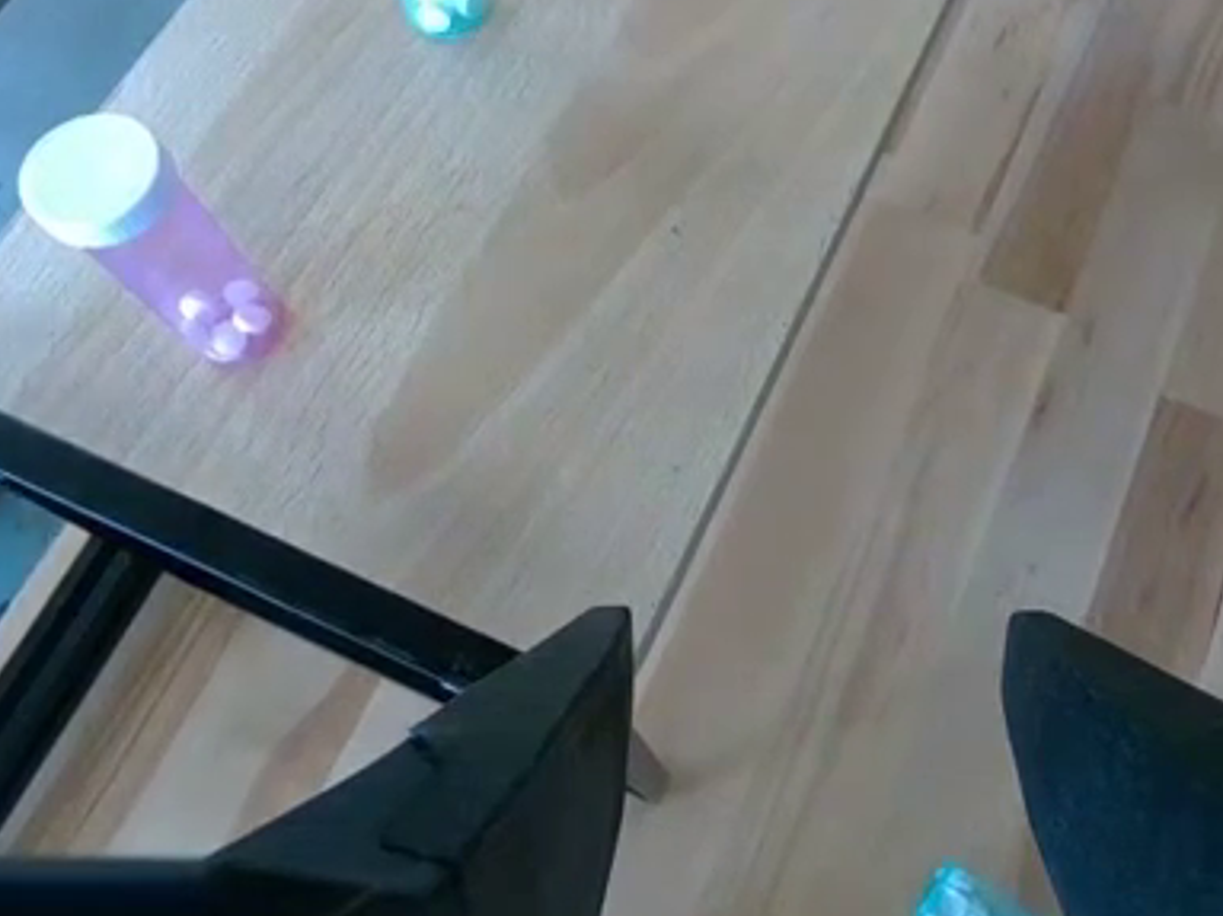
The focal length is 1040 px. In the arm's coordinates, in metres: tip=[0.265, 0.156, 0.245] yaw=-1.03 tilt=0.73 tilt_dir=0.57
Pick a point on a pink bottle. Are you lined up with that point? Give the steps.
Pink bottle: at (110, 199)
Going straight down, the gripper lands at: (795, 826)
Offset right in the picture: about -0.129 m
Offset up in the picture: about 0.096 m
Picture right, in the arm's axes = (cos(yaw), sin(yaw)) = (cos(-1.03), sin(-1.03)) = (0.515, -0.857)
Picture up, in the arm's axes = (-sin(yaw), cos(yaw)) = (0.857, 0.515)
Move = offset right * picture right + offset up * picture up = -0.129 * (0.515, -0.857) + 0.096 * (0.857, 0.515) = (0.016, 0.160) m
New position = tip + move = (0.265, 0.156) + (0.016, 0.160) = (0.281, 0.316) m
Length of the move = sqrt(0.016^2 + 0.160^2) = 0.161 m
Lined up (within 0.02 m)? 0.161 >= 0.02, so no
